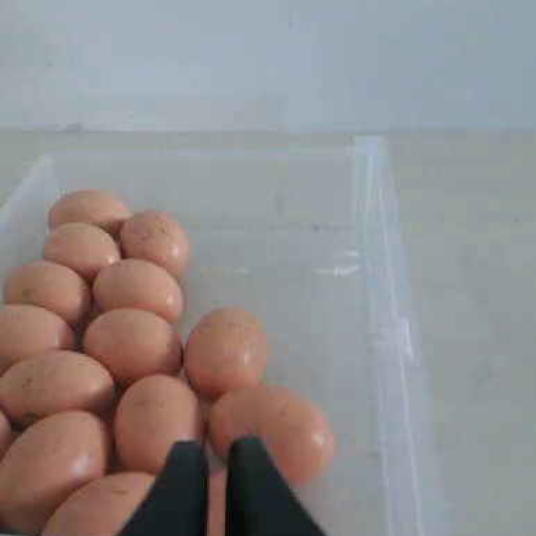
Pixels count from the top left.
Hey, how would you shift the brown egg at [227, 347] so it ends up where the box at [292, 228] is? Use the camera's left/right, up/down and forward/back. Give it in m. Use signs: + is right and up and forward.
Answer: (0.051, 0.079, 0.179)
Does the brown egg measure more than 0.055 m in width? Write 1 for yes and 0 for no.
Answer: 0
